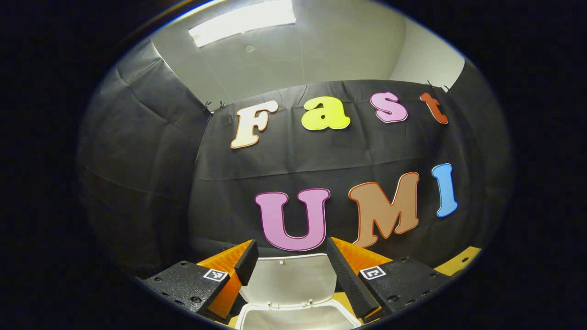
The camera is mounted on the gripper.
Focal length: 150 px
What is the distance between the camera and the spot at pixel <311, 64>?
1397 millimetres
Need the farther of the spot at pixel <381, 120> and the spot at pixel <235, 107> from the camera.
the spot at pixel <235, 107>
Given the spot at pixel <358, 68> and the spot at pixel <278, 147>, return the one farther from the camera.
the spot at pixel <358, 68>
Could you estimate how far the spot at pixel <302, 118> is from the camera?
662 millimetres
